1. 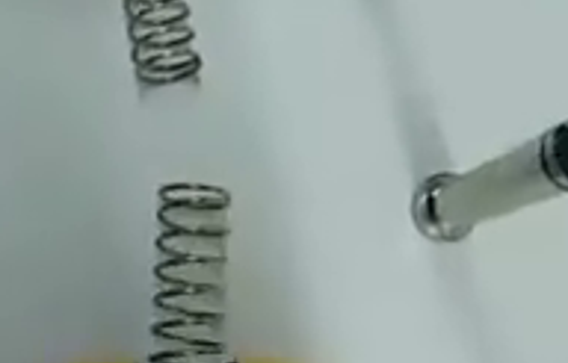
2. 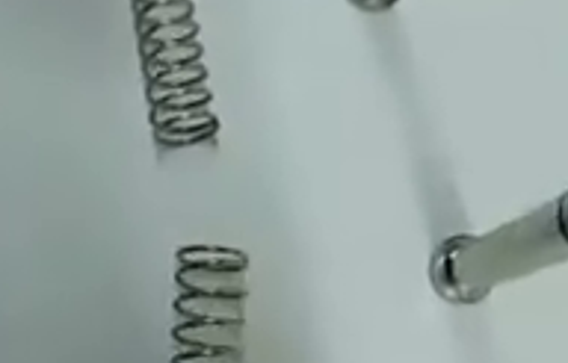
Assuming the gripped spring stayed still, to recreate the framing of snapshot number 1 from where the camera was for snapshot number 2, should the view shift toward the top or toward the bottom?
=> Toward the bottom.
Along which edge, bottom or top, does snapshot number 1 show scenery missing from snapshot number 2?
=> Bottom.
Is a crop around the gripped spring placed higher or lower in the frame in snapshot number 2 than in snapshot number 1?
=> Lower.
